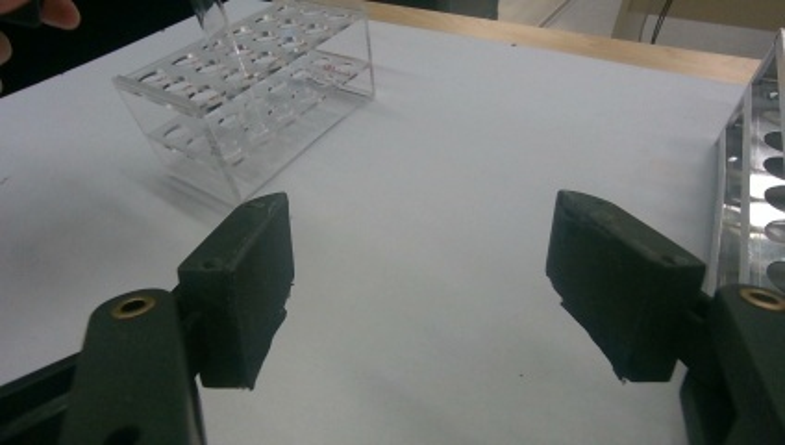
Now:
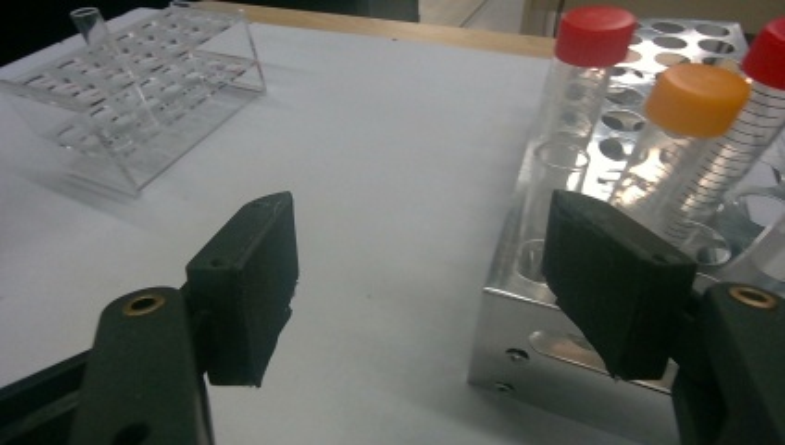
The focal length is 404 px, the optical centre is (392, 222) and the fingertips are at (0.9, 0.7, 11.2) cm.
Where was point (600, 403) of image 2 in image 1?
out of view
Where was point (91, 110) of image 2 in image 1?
[207, 115]
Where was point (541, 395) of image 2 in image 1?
out of view
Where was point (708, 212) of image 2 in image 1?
out of view
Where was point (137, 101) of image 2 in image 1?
[245, 102]
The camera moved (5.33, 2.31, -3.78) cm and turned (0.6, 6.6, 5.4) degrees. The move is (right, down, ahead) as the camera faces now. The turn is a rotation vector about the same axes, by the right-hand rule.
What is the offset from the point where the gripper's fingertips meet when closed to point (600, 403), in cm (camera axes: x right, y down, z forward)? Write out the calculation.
Same point in image 1: out of view, so can't triangulate
Estimated depth ≈ 14.9 cm
Right of the camera = (x − centre x) × depth / focal length = (600 − 392) × 14.9 / 404 = 7.7 cm
Down from the camera = (y − centre y) × depth / focal length = (403 − 222) × 14.9 / 404 = 6.7 cm
Offset = (right, down, depth) − fingertips = (7.7, 6.7, 14.9) − (0.9, 0.7, 11.2) = (6.8, 6.0, 3.7) cm
Would closing now pinch that exact spot? no
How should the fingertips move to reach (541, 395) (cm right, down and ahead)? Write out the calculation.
Same point in image 1: out of view, so can't triangulate
Estimated depth ≈ 16.2 cm
Right of the camera = (x − centre x) × depth / focal length = (541 − 392) × 16.2 / 404 = 6.0 cm
Down from the camera = (y − centre y) × depth / focal length = (395 − 222) × 16.2 / 404 = 6.9 cm
Offset = (right, down, depth) − fingertips = (6.0, 6.9, 16.2) − (0.9, 0.7, 11.2) = (5.1, 6.2, 5.0) cm
Would closing now pinch that exact spot? no
